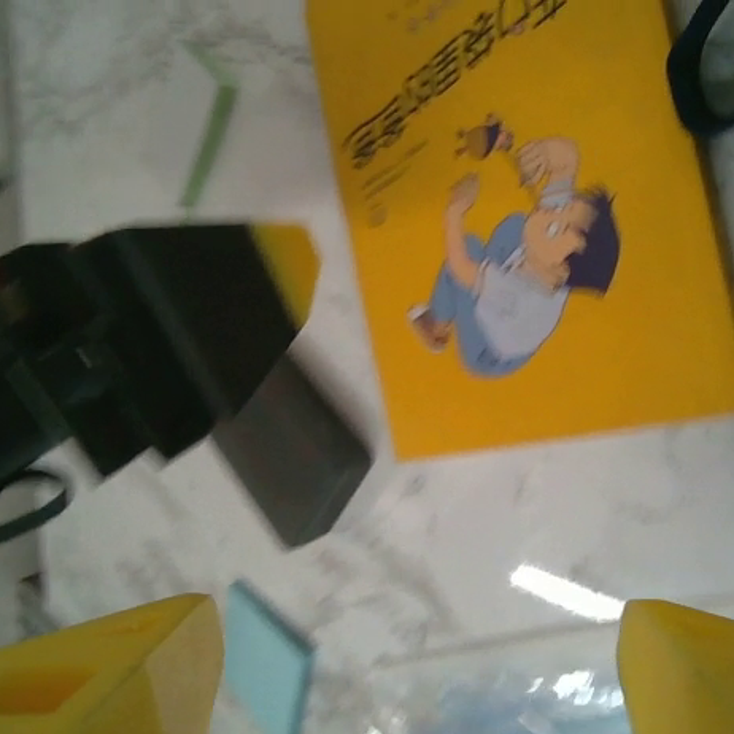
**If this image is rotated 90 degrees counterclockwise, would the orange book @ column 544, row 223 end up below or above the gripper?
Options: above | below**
above

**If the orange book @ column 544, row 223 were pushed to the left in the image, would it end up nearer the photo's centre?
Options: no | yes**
yes

